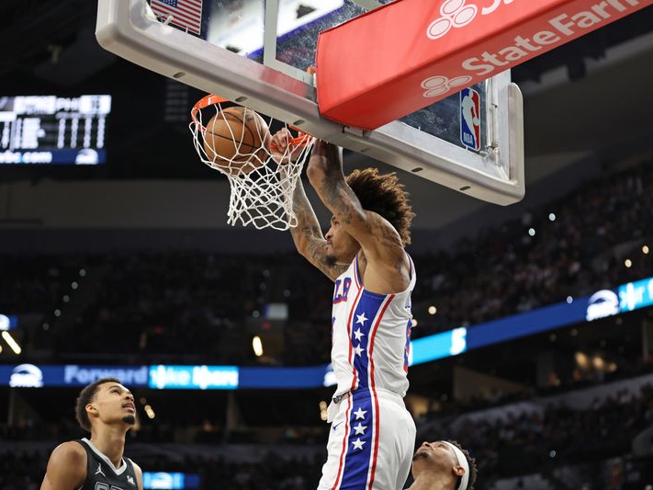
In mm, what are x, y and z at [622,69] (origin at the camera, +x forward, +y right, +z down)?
(19191, 5699, -3381)

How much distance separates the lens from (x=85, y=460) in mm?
4781

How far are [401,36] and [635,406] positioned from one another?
519 inches

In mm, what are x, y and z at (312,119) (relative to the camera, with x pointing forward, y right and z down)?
(3855, -53, -485)

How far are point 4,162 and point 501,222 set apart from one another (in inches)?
452

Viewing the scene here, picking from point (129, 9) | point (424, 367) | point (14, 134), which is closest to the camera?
point (129, 9)

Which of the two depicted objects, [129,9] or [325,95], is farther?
[325,95]

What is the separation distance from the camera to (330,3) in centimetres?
417

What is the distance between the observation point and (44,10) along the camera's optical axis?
59.9 ft

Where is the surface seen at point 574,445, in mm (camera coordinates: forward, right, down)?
(15863, 3947, 3187)

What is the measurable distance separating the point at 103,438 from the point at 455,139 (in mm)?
2289

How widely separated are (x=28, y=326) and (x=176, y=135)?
5866 mm

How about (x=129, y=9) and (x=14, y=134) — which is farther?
(x=14, y=134)

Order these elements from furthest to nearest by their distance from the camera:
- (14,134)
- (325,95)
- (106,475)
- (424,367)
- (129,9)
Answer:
(424,367)
(14,134)
(106,475)
(325,95)
(129,9)

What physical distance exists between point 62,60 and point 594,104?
1161 cm

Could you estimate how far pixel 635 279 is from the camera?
17.1 metres

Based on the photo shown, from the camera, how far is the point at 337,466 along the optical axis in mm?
3553

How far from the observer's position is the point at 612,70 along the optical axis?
63.2 ft

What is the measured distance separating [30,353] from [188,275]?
14.1ft

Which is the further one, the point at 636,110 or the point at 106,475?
the point at 636,110

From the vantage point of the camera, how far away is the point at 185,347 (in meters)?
22.3

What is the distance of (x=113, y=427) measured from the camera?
5.00 m

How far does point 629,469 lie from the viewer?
569 inches
